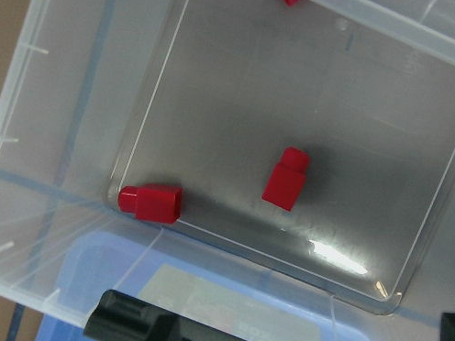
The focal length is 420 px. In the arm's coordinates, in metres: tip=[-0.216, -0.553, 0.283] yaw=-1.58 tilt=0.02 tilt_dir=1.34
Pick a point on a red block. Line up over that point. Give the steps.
Red block: pixel (155, 203)
Going straight down, the gripper lands at: (297, 199)
Gap right in the image ≈ -0.136 m
Gap up in the image ≈ -0.001 m
Image right, in the arm's axes = (cos(yaw), sin(yaw)) = (cos(-1.58), sin(-1.58)) = (-0.009, -1.000)
Image up, in the arm's axes = (-sin(yaw), cos(yaw)) = (1.000, -0.009)
Move = gap right × image right + gap up × image up = -0.136 × (-0.009, -1.000) + (-0.001) × (1.000, -0.009) = (0.000, 0.136) m
Goal = tip + move = (-0.216, -0.553) + (0.000, 0.136) = (-0.216, -0.417) m
Length of the move = √(0.000² + 0.136²) = 0.136 m
Lined up before the move (within 0.02 m)? 0.136 ≥ 0.02, so no
